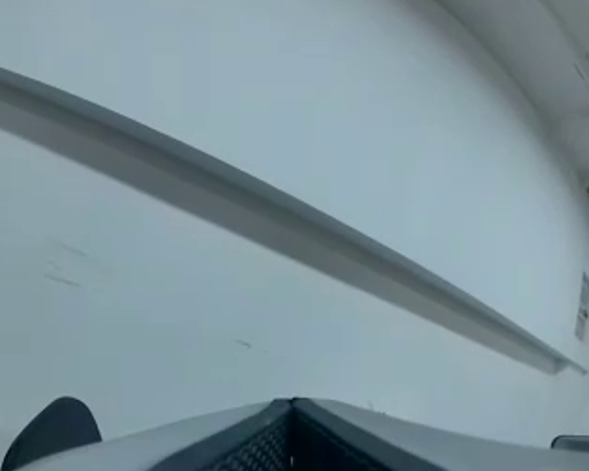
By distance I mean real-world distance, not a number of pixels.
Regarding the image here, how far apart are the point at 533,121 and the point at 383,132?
65.17 inches

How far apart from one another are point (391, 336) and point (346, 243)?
0.471 meters

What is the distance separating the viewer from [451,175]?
1207mm

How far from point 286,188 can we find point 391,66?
2.681 ft

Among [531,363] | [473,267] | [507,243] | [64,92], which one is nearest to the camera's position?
[64,92]

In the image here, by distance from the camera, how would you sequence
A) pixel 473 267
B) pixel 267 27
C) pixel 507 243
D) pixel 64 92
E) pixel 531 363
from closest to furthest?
pixel 64 92 < pixel 267 27 < pixel 473 267 < pixel 507 243 < pixel 531 363

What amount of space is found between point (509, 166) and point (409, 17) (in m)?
1.015

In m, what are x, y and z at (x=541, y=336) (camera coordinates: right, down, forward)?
(1.617, 0.630, 1.432)

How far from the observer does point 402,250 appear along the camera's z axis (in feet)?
3.407

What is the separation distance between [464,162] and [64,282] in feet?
5.661

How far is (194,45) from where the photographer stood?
33.14 inches

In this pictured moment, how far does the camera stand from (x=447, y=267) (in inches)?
44.23

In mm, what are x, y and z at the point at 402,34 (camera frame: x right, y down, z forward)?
(537, -1022, 1237)

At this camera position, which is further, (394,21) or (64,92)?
(394,21)

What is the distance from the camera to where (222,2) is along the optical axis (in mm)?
899

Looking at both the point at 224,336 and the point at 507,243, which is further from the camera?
the point at 507,243

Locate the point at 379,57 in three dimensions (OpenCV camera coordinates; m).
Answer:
(0.378, -0.804, 1.145)

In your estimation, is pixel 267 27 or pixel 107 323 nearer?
pixel 107 323

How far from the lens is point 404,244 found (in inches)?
41.09

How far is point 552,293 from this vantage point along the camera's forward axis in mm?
1540

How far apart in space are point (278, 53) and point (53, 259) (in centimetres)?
104.7

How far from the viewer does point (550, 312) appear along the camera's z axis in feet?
4.959

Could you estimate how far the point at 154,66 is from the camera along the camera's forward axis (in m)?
0.787
